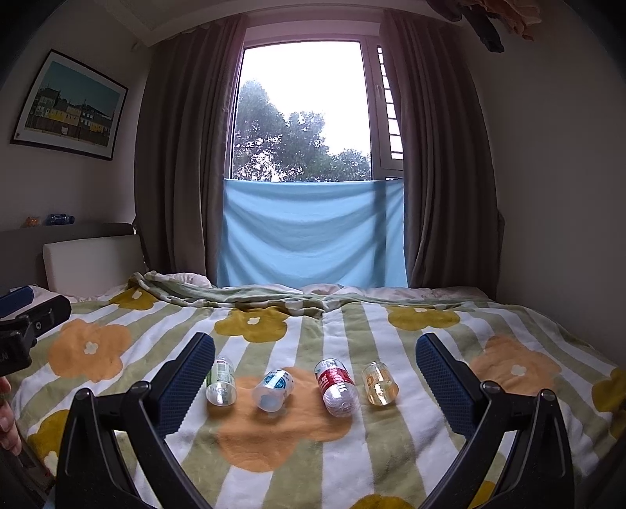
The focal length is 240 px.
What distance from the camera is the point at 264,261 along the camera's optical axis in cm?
134.2

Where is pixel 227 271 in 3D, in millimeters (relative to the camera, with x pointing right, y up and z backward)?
(-501, -24, -1358)

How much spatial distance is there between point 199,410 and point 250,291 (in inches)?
23.82

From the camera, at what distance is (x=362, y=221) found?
1307 mm

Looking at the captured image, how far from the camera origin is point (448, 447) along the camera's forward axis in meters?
0.25

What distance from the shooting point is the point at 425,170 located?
41.96 inches

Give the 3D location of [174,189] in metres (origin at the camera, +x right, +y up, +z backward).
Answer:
(-0.720, 0.406, -1.058)

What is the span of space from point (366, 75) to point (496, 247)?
1.31 meters

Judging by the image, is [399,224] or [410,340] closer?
[410,340]

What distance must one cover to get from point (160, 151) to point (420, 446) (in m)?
1.61

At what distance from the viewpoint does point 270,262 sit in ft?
4.40

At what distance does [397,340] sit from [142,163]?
154.4cm

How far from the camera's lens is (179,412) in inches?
2.79

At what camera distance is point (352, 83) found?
47.67 inches

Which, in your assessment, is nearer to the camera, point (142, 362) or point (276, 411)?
point (276, 411)

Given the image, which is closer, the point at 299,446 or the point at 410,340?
the point at 299,446

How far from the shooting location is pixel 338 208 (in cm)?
129.8
